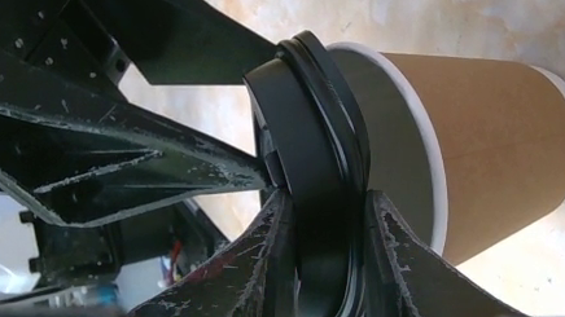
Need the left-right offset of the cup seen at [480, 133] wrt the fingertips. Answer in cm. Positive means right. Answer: 4.4
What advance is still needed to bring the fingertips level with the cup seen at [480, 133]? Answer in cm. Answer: 2.7
